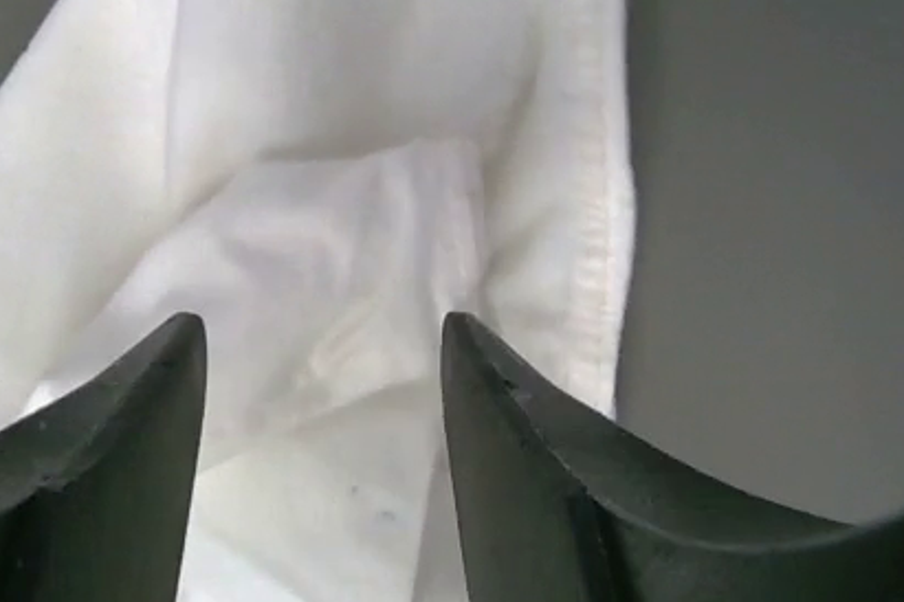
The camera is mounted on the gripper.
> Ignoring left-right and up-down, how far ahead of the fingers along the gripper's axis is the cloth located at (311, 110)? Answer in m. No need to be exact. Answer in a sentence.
The axial distance from the jaws to the cloth located at (311, 110) is 0.08 metres.
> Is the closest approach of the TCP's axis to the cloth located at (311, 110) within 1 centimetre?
Nope
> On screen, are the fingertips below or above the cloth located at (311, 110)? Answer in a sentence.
In the image, the fingertips are below the cloth located at (311, 110).
